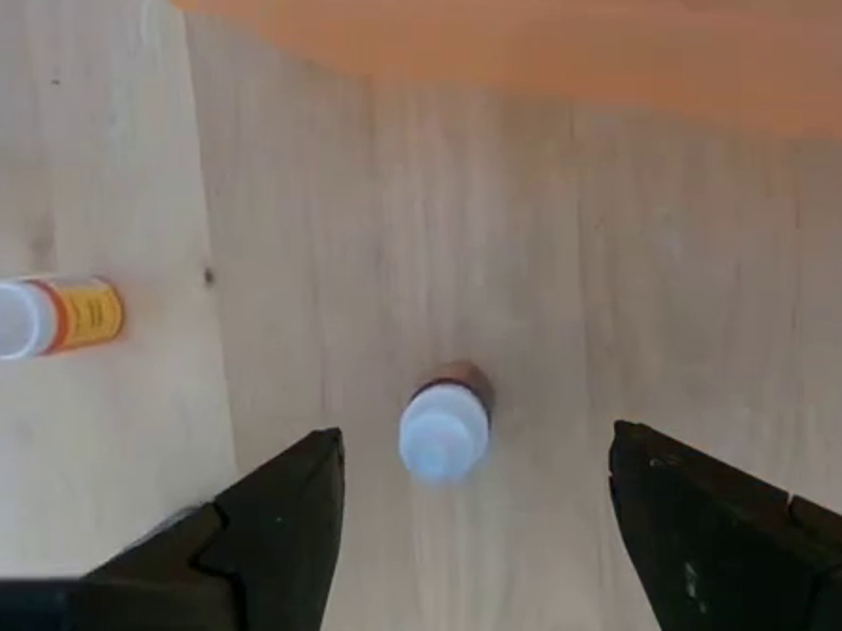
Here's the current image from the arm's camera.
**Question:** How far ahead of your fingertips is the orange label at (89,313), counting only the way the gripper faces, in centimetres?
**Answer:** 4.9 cm

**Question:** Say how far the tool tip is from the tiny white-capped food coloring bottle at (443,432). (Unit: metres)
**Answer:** 0.009 m

